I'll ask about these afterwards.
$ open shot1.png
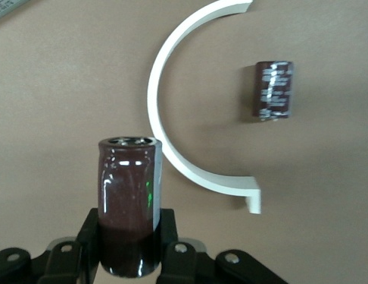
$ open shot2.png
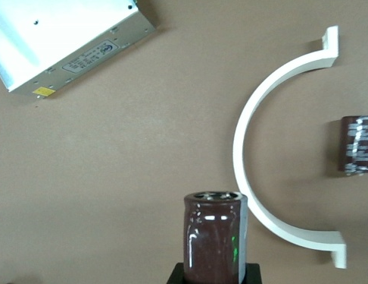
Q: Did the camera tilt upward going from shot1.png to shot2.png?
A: yes
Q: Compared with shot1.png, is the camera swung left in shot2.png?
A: yes
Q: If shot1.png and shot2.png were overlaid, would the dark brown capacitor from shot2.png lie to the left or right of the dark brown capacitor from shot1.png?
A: right
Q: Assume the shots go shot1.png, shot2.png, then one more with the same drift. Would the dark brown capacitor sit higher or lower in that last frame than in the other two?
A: lower
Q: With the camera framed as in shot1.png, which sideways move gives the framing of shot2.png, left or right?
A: left
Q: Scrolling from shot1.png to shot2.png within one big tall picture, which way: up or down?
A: up
